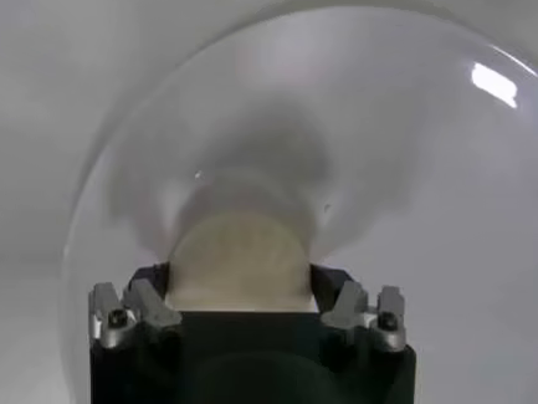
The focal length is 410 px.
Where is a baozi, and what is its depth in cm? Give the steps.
Position in the image: (239, 251)
Edges: (169, 262), (308, 262)
Size in the image = 308 - 169 = 139 px
True size ~ 7.9 cm
Depth = focal length * true size / size in the image = 410 * 7.9 / 139 = 23.3 cm
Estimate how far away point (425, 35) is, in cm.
22.3
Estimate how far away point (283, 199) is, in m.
0.239
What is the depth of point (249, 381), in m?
0.128
